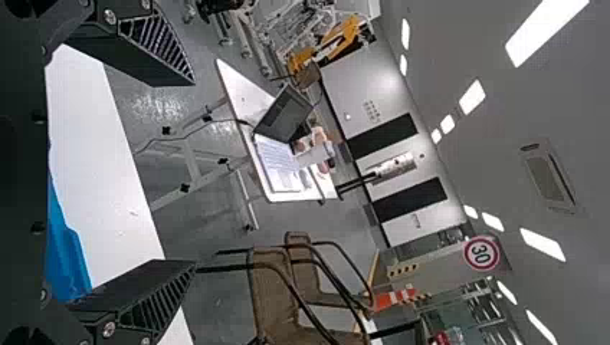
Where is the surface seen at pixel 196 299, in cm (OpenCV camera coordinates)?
(-57.1, 64.9, 156.3)

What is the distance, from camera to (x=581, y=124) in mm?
2690

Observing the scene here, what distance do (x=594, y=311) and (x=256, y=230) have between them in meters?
4.491

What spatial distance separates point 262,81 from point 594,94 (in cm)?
348.2

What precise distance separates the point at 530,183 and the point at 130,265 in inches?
194.94

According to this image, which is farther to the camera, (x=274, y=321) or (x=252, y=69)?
(x=252, y=69)

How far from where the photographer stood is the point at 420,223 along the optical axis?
9.253 metres

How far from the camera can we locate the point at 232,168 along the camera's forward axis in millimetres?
1256

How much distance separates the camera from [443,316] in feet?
31.361

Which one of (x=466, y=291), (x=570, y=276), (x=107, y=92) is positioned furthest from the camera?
(x=466, y=291)

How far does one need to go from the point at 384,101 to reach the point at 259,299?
7812 mm

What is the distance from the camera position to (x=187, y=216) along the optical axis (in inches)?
69.31

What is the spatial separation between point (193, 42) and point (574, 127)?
3518 mm

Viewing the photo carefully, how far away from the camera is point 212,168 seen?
87.63 inches

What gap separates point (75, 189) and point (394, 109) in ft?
28.178

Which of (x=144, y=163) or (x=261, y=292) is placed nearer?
(x=261, y=292)

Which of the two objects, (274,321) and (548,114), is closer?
(274,321)

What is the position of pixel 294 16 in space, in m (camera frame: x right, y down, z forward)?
(-0.255, -2.513, 5.052)

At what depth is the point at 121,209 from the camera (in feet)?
1.460

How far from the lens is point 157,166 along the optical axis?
1.725 metres

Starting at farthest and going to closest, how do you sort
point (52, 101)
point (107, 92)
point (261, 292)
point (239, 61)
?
point (239, 61), point (261, 292), point (107, 92), point (52, 101)

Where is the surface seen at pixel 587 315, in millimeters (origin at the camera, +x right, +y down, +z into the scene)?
(3735, 1948, 4184)

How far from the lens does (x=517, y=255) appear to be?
6.100m
